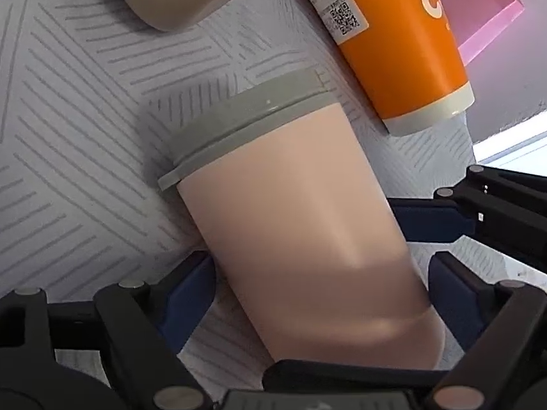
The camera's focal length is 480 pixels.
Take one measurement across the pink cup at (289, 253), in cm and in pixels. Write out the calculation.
Actual span ≈ 5.4 cm
Endpoints: (230, 283), (388, 205)
Span in pixels = sqrt((388 - 230)^2 + (283 - 205)^2) = 176 px
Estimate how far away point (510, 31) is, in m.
0.879
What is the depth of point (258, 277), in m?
0.136
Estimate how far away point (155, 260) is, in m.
0.144
